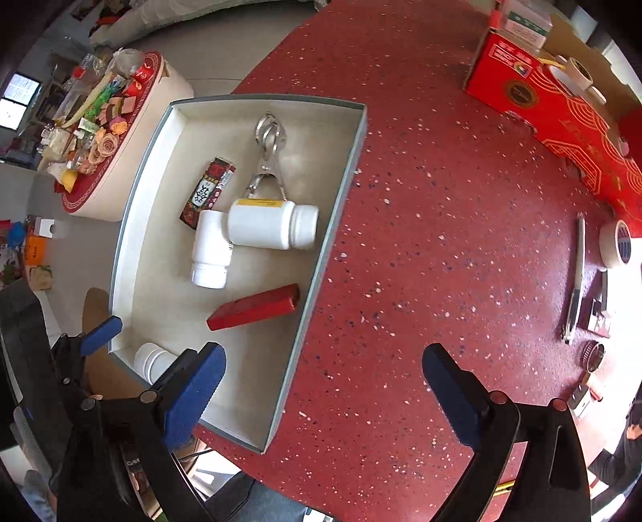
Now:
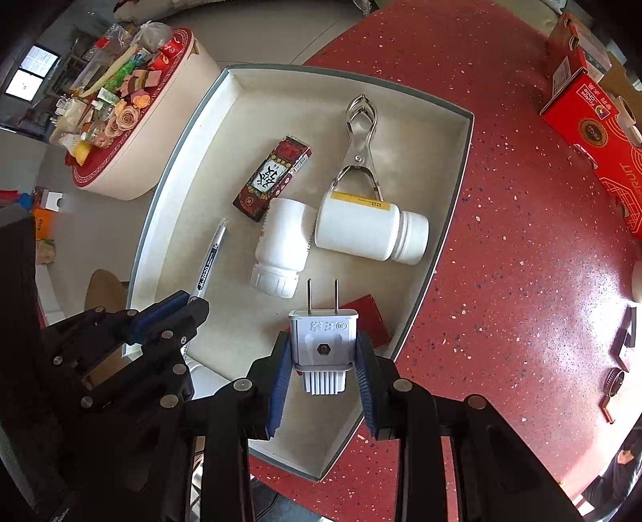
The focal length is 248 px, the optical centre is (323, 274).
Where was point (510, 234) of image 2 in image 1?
[425, 211]
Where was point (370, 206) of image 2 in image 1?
[266, 206]
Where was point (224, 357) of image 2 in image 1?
[184, 345]
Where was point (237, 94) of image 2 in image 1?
[183, 125]
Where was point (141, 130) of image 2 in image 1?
[121, 155]
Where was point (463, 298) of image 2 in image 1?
[376, 277]
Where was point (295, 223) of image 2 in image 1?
[215, 228]
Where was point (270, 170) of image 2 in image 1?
[203, 187]
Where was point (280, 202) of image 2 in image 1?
[203, 214]
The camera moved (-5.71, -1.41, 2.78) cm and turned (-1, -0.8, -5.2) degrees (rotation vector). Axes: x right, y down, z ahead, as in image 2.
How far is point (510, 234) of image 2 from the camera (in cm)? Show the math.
Same point in image 1: (425, 211)
Lens distortion: too large to triangulate
Depth ~ 14.8 cm
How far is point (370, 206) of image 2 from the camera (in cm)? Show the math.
Same point in image 1: (266, 206)
Lens distortion: small
Corrected for the turn = (266, 206) rotated by (1, 0.8, 5.2) degrees = (276, 197)
Parallax in x = 276 - 370 = -94 px
Pixels from centre = 276 - 323 = -47 px
Depth = (focal length * move right - pixels from centre * move ahead) / parallax = (248 * (-5.71) - (-47) * 2.78) / (-94) = (-1416.08 - (-130.66)) / (-94) = -1285.42 / (-94) = 13.7 cm
